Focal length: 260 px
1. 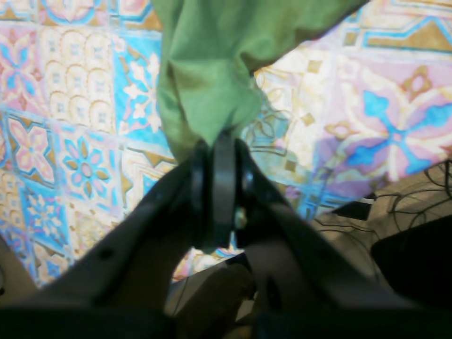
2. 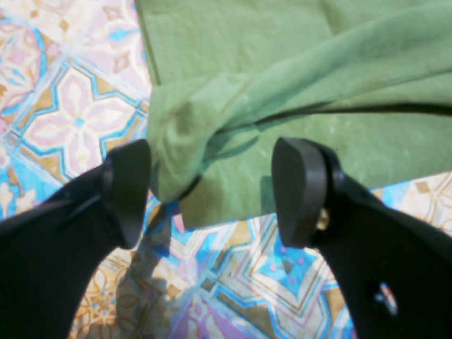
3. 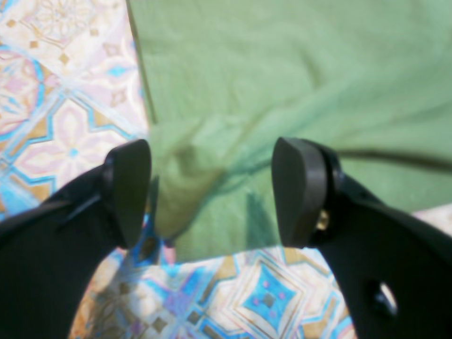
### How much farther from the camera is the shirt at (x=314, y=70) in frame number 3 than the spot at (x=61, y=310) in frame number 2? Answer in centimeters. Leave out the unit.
14.9

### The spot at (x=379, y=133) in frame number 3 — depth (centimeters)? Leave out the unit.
20.9

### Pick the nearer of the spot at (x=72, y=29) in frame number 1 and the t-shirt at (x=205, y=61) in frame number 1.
t-shirt at (x=205, y=61) in frame number 1

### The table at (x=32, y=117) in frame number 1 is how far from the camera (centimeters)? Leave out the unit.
28.8

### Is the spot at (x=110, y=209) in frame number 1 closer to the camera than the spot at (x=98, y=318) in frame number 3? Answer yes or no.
no

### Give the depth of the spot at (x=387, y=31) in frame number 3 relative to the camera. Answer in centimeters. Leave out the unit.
22.7

